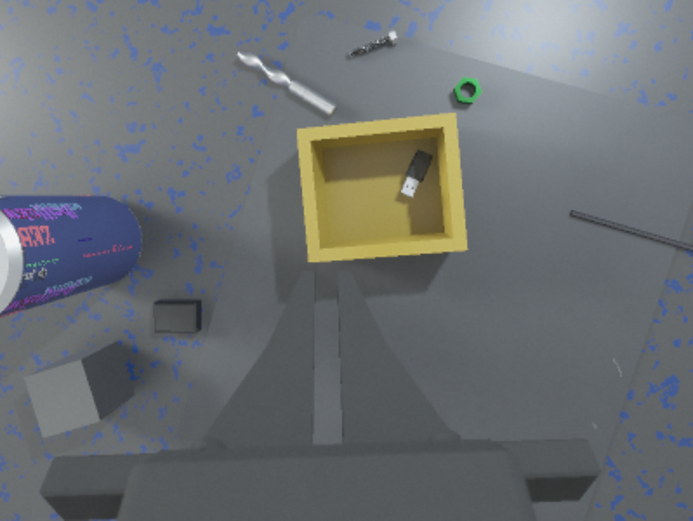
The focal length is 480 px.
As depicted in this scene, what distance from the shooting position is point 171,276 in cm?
35.9

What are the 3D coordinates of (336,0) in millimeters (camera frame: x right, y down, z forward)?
(-8, -183, 321)

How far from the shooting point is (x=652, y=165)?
1.035 feet

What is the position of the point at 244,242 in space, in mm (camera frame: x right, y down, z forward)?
(-74, -14, 349)

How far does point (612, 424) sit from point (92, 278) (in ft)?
1.17

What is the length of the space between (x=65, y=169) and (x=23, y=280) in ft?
0.48

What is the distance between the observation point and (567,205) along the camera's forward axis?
324mm

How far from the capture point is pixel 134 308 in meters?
0.36

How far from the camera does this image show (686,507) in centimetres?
34.5

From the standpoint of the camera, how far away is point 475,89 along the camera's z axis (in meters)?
0.32

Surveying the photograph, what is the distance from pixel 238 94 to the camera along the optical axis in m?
0.34

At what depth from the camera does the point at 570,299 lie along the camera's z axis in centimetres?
33.3
